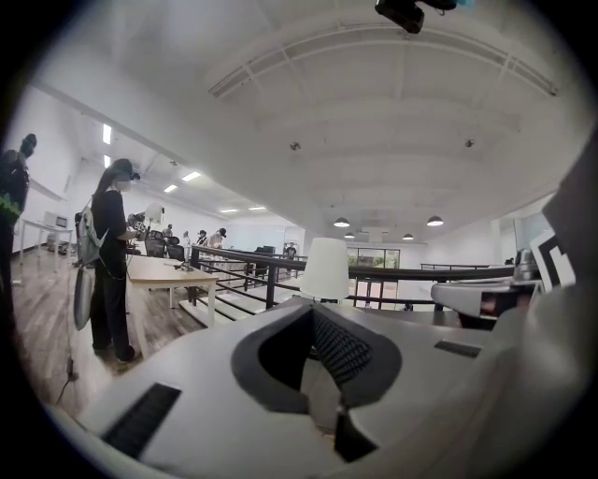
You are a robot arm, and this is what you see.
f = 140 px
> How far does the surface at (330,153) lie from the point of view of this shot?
310.5 centimetres
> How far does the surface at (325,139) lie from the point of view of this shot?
268.5 centimetres
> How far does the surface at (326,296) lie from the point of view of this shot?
38.1 centimetres
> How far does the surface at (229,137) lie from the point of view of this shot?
194.2 centimetres
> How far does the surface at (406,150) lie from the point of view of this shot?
248.0 centimetres
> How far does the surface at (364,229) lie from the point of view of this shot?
603.0 centimetres
